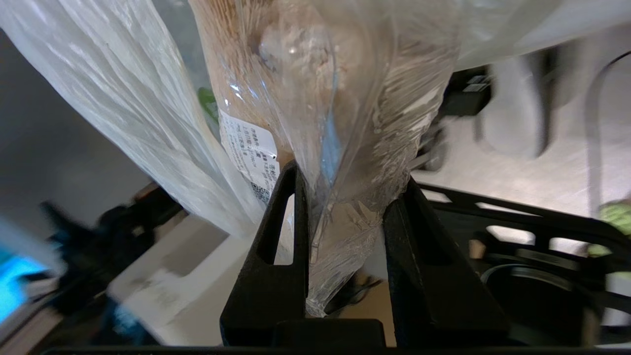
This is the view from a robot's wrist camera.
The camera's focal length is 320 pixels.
Relative to the camera, point (147, 284) sits at a depth of 0.353 m.
Relative to the camera, point (179, 256) sits at a depth of 0.373 m.
Relative to the camera, point (30, 174) sits at a depth of 0.656 m.
Relative to the camera, point (132, 284) sits at a depth of 0.358 m.
Relative to the camera, point (76, 166) sits at a depth of 0.720 m.
Relative to the camera, point (31, 129) sits at a depth of 0.661 m.
From where the picture was taken, point (27, 227) is about 0.676 m away.
